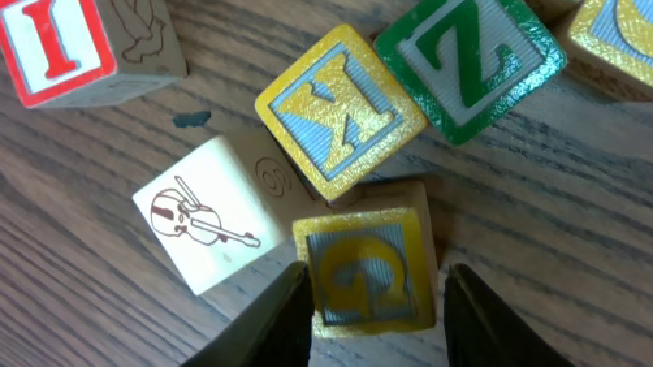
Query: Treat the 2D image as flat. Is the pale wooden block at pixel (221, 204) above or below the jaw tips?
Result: above
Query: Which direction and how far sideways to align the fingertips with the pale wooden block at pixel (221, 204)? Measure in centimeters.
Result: left by 3.7
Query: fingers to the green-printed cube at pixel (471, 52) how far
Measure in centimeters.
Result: 5.6
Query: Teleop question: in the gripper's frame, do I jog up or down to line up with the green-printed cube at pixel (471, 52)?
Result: up
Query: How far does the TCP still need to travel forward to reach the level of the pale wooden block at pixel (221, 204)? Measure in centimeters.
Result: 1.3
